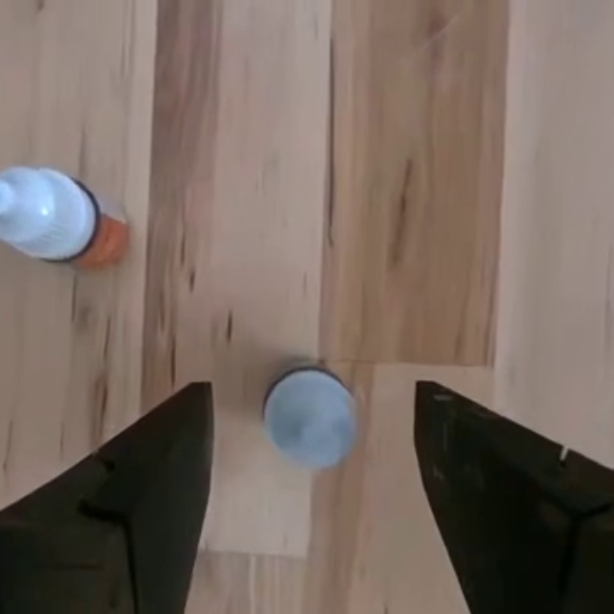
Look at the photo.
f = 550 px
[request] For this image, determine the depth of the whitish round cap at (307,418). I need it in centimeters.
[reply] Somewhere near 10.0cm.
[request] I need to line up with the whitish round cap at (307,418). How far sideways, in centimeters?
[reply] Just about 0.3cm to the left.
